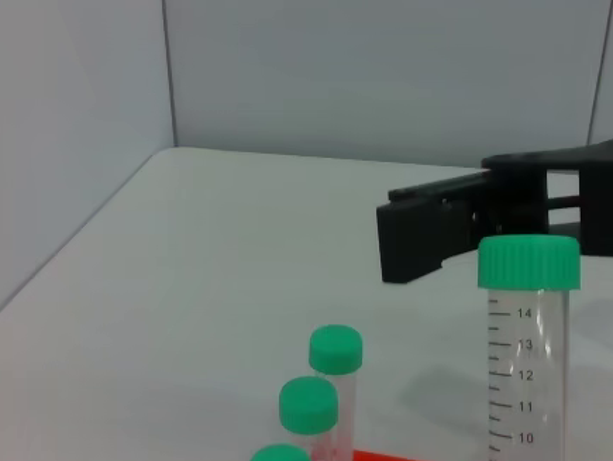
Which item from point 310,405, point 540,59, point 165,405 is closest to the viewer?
point 310,405

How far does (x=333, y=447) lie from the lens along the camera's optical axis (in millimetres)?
321

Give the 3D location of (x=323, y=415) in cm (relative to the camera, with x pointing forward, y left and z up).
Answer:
(29.4, -0.6, -6.4)

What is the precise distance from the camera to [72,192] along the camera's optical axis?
2.114 ft

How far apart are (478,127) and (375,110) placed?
0.093 m

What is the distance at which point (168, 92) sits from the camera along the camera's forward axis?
31.77 inches

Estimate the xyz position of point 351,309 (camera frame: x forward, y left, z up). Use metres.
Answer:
(0.566, -0.030, -0.052)

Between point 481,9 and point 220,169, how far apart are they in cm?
26.1

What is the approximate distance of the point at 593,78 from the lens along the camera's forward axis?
732 mm

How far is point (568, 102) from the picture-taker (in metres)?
0.746

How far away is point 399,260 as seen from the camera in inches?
10.71

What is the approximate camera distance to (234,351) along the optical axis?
52.2 cm

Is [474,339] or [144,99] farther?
[144,99]

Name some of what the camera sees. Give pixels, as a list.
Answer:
- cap (529, 264)

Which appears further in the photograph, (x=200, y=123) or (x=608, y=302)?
(x=200, y=123)

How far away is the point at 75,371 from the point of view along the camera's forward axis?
0.503m

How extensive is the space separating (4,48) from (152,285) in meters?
0.177

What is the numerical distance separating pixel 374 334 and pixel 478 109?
30.4cm
